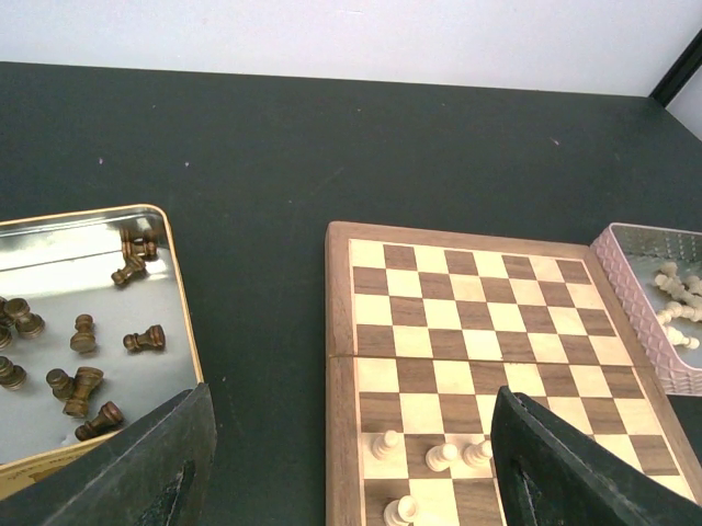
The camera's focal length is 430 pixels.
To aim directly at the pale beige pawn @ [406, 510], the end effector must shift, in its own camera frame, down.
With respect to the gripper tips, the lateral displacement of the pale beige pawn @ [406, 510] is 29 mm right.
The side of the gripper that the board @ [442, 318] is on is the right.
In this image, the depth of the pale beige pawn @ [406, 510] is roughly 247 mm.
